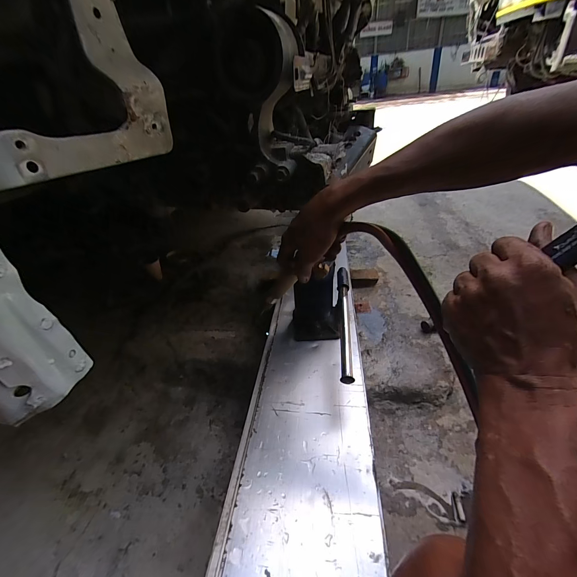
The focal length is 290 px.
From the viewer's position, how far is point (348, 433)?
0.493 metres

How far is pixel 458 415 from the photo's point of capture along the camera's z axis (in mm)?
640

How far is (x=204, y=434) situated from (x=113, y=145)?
0.598m

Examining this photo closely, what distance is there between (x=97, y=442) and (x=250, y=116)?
762mm

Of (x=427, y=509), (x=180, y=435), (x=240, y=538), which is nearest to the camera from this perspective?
(x=240, y=538)

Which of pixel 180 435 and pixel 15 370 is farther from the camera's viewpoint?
pixel 180 435

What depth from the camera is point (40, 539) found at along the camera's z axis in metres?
0.521

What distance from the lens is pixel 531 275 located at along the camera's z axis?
204 mm

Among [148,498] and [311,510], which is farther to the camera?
[148,498]

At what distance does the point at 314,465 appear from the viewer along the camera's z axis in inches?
17.80

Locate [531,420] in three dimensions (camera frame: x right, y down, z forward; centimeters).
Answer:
(16.1, 8.8, 19.3)

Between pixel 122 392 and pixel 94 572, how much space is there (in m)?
0.364

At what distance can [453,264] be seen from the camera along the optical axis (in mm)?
1142

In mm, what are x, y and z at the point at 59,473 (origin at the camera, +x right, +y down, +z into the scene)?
(-480, 387, 608)

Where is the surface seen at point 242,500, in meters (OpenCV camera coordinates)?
(-0.065, 0.300, 0.412)

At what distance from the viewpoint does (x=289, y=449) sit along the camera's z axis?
1.553 feet

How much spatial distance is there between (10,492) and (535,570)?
0.859m

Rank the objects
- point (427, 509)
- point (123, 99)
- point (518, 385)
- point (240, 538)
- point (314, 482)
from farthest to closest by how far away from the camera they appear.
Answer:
point (427, 509), point (314, 482), point (240, 538), point (123, 99), point (518, 385)

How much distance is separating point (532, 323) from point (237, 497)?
1.391 feet

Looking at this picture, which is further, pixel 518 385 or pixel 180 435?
pixel 180 435

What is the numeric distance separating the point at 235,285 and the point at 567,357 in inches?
39.04

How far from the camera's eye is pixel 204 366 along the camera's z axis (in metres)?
0.800

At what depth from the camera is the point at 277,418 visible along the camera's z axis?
51.9 cm
